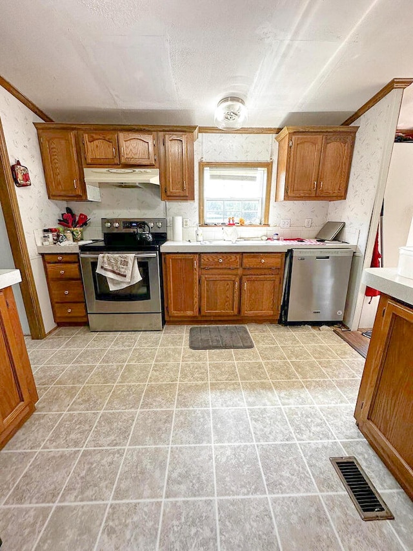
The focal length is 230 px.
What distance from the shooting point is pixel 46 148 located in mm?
2498

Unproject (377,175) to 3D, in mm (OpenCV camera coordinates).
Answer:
(1685, -984, 2230)

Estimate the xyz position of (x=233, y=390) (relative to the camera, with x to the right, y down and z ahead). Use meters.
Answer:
(0.21, 0.88, 1.73)

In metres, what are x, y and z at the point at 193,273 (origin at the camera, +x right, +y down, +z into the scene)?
(-0.14, -0.02, 2.59)

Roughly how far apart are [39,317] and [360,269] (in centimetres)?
350

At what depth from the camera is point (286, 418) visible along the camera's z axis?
149 cm

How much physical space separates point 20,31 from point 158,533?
9.50ft

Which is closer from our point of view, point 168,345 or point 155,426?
point 155,426

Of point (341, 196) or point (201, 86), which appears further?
point (341, 196)

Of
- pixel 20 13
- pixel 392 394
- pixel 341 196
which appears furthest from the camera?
pixel 341 196

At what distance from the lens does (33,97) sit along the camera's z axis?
7.29 feet

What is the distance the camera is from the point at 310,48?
1.60 m

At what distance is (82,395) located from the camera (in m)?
1.68

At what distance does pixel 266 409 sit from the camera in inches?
61.2

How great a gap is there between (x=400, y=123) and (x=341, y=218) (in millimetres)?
1169

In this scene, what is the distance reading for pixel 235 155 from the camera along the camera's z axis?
295 cm

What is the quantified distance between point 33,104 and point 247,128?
2.35 m

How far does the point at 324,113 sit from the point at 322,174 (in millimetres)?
636

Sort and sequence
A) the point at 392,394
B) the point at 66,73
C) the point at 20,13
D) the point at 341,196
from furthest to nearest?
the point at 341,196, the point at 66,73, the point at 20,13, the point at 392,394

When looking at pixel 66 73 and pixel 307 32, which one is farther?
pixel 66 73

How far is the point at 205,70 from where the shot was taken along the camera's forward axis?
1834 mm

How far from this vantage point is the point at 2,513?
1014 millimetres

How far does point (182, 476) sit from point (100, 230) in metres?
2.81
